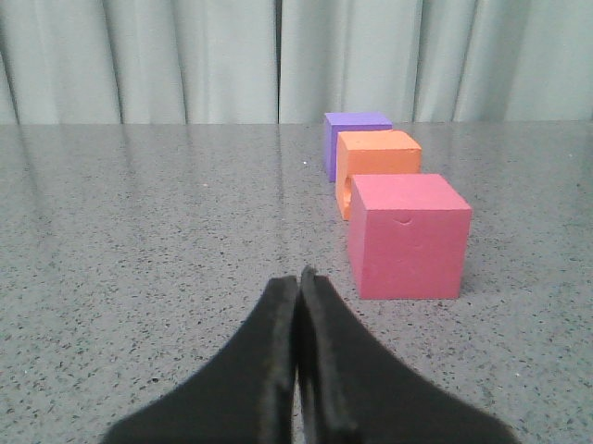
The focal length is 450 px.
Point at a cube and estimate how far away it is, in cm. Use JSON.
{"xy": [410, 219], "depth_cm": 25.4}
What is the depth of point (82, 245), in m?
0.34
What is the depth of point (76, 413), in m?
0.20
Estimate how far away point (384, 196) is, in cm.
26.9
